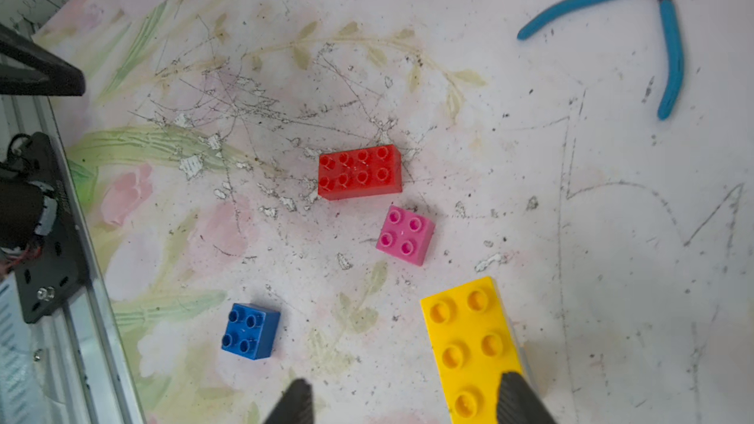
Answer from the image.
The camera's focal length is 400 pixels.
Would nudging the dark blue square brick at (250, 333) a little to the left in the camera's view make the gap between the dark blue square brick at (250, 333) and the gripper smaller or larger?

larger

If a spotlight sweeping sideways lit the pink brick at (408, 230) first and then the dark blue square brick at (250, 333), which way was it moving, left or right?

left

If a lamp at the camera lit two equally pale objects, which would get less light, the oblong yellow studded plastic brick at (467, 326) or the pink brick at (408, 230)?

the pink brick

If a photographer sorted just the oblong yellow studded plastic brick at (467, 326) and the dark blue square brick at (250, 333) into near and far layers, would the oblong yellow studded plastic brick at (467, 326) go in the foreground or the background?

the foreground

